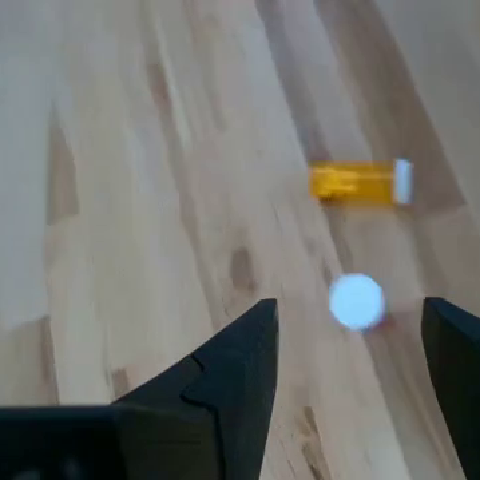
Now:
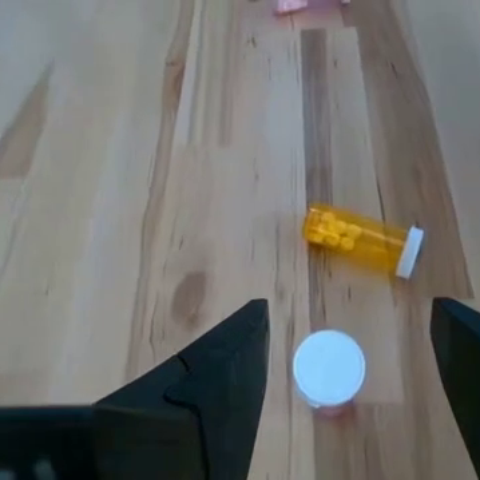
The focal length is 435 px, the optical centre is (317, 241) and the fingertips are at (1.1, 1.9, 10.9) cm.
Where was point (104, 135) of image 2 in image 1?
[123, 154]
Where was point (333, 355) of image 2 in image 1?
[357, 294]
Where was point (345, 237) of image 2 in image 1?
[348, 185]
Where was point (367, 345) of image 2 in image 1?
[385, 273]
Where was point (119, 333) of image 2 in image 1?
[201, 312]
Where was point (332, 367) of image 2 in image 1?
[359, 303]
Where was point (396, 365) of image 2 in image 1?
[415, 281]
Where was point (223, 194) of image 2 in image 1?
[237, 175]
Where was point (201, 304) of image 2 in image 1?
[252, 272]
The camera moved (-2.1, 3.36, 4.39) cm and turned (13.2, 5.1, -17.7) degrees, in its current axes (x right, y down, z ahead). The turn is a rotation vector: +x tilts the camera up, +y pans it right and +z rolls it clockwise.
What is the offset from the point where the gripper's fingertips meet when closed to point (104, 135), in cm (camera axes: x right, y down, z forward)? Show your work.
In image 1: (123, 154)
Lens distortion: small
With the camera's turn undone = (123, 154) rotated by (-13.2, -5.1, 17.7) degrees = (104, 191)
Parallax in y = 191 - 135 = 56 px
Pixels from centre = 191 - 241 = -50 px
Depth = (focal length · move down - pixels from centre · move ahead) / parallax = (435 · 3.36 - (-50) · 4.39) / 56 = (1461.6 - (-219.5)) / 56 = 1681.1 / 56 = 30.0 cm
Right of the camera = (x - centre x) · depth / focal length = (104 - 317) · 30.0 / 435 = -14.7 cm
Down from the camera = (y - centre y) · depth / focal length = (135 - 241) · 30.0 / 435 = -7.3 cm
From the fingertips = (right, down, depth) - fingertips = (-14.7, -7.3, 30.0) - (1.1, 1.9, 10.9) = (-15.8, -9.2, 19.1) cm
If I closed now, would that point be between the fingertips? no
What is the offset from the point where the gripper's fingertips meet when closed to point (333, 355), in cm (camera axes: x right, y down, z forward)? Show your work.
In image 1: (357, 294)
Lens distortion: small
With the camera's turn undone = (357, 294) rotated by (-13.2, -5.1, 17.7) degrees = (285, 403)
Parallax in x = 285 - 333 = -48 px
Pixels from centre = 285 - 317 = -32 px
Depth = (focal length · move right - pixels from centre · move ahead) / parallax = (435 · (-2.1) - (-32) · 4.39) / (-48) = (-913.5 - (-140.48)) / (-48) = -773.02 / (-48) = 16.1 cm
Right of the camera = (x - centre x) · depth / focal length = (333 - 317) · 16.1 / 435 = 0.6 cm
Down from the camera = (y - centre y) · depth / focal length = (355 - 241) · 16.1 / 435 = 4.2 cm
From the fingertips = (right, down, depth) - fingertips = (0.6, 4.2, 16.1) - (1.1, 1.9, 10.9) = (-0.5, 2.3, 5.2) cm
If I closed now, would that point be between the fingertips? no
